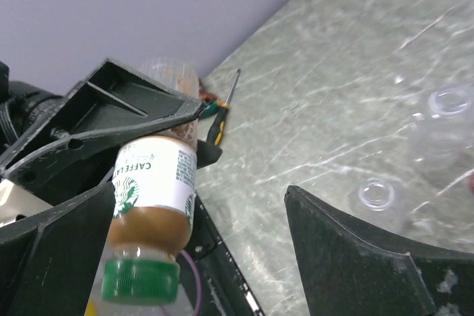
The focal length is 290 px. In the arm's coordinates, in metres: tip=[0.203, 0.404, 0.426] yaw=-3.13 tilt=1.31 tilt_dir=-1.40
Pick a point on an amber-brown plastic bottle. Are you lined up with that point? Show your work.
Amber-brown plastic bottle: pixel (155, 162)
Going straight down, the gripper lands at: (336, 247)
Offset right in the image ~ -0.031 m
Offset up in the image ~ 0.020 m
Image right, in the arm's axes = (cos(yaw), sin(yaw)) = (cos(-3.13), sin(-3.13)) = (-1.000, -0.012)
Image up, in the arm's axes = (-sin(yaw), cos(yaw)) = (0.012, -1.000)
Move = offset right * image right + offset up * image up = -0.031 * (-1.000, -0.012) + 0.020 * (0.012, -1.000) = (0.031, -0.020) m
Target = tip + move = (0.203, 0.404) + (0.031, -0.020) = (0.234, 0.384) m
Distance to move = sqrt(0.031**2 + (-0.020)**2) = 0.037 m
Lined up (within 0.02 m)? 0.037 >= 0.02, so no
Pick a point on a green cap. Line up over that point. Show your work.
Green cap: pixel (140, 282)
Going straight down, the gripper lands at: (336, 247)
Offset right in the image ~ -0.030 m
Offset up in the image ~ -0.044 m
Image right, in the arm's axes = (cos(yaw), sin(yaw)) = (cos(-3.13), sin(-3.13)) = (-1.000, -0.012)
Image up, in the arm's axes = (-sin(yaw), cos(yaw)) = (0.012, -1.000)
Move = offset right * image right + offset up * image up = -0.030 * (-1.000, -0.012) + (-0.044) * (0.012, -1.000) = (0.029, 0.044) m
Target = tip + move = (0.203, 0.404) + (0.029, 0.044) = (0.232, 0.448) m
Distance to move = sqrt(0.029**2 + 0.044**2) = 0.053 m
Lined up already (within 0.02 m)? 0.053 >= 0.02, so no
